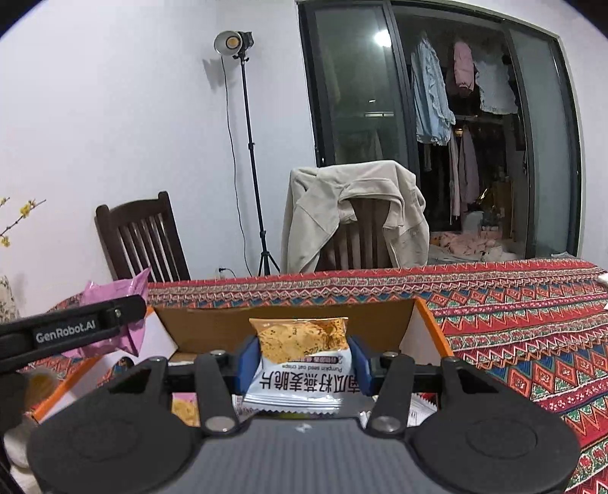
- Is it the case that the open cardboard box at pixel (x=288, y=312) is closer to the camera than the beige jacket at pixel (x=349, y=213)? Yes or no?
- yes
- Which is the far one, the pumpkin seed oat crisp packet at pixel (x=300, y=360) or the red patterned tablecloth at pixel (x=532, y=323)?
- the red patterned tablecloth
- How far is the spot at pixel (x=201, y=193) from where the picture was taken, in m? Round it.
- about 1.34 m
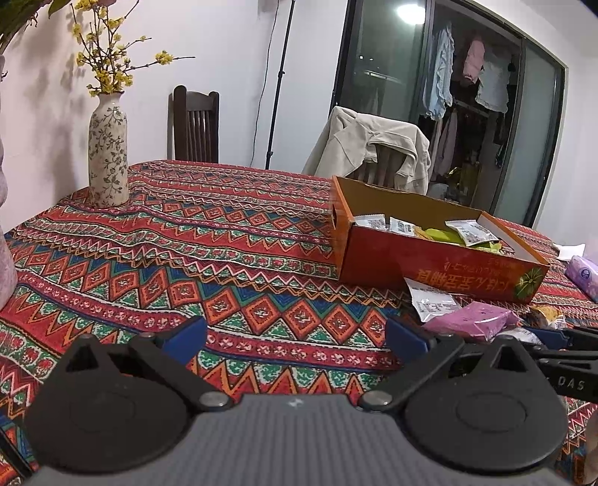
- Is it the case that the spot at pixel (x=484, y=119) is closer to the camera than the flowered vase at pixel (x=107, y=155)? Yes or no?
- no
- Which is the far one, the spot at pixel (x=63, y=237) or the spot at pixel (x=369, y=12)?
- the spot at pixel (x=369, y=12)
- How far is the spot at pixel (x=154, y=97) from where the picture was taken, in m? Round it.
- about 0.63 m
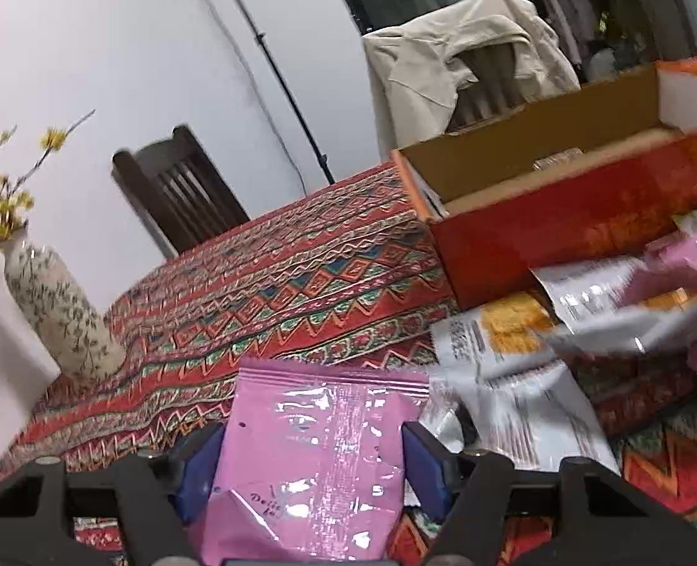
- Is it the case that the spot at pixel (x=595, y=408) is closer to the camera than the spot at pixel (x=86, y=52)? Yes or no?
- yes
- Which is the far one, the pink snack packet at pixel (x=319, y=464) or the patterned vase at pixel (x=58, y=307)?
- the patterned vase
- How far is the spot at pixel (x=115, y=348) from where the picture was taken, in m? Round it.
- about 0.47 m
